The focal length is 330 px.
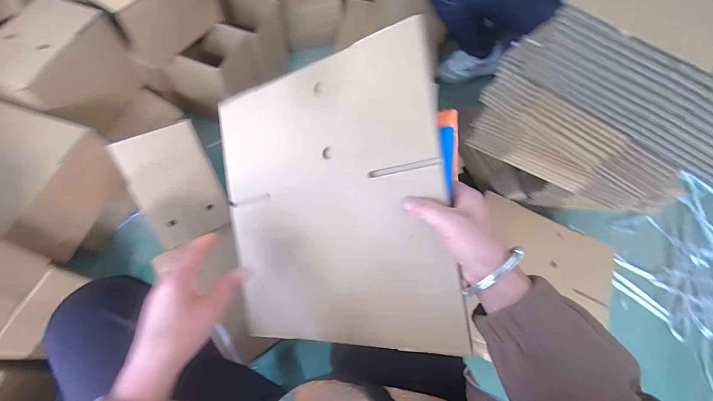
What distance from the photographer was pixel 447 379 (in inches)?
15.65

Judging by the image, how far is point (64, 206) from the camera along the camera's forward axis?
2.174ft

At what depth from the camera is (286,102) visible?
1.407 feet

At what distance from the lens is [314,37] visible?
1.220 m

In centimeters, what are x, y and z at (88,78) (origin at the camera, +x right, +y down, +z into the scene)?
(-63.5, -28.9, 77.6)

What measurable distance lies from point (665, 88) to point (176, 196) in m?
0.859

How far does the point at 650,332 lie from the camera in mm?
923

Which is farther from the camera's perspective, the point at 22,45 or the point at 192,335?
the point at 22,45

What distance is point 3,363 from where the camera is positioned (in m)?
0.618

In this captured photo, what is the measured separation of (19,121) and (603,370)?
962 mm

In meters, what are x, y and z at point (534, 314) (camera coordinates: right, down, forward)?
(0.155, 0.100, 0.287)

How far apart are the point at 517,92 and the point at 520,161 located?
15.3 cm

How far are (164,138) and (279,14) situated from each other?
66.1 cm

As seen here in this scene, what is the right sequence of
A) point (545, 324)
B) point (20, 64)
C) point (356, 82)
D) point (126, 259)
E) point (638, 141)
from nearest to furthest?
point (545, 324), point (356, 82), point (638, 141), point (20, 64), point (126, 259)

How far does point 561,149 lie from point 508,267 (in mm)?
441

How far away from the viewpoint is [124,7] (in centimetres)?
71.0

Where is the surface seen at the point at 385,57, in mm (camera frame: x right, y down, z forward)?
(31, -155, 356)

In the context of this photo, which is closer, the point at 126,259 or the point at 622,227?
the point at 126,259

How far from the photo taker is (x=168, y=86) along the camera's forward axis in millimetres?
984

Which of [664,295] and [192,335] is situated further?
[664,295]

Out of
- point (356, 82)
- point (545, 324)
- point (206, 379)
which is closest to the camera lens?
point (545, 324)

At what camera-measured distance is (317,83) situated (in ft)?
1.334

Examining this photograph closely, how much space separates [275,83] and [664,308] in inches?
47.90
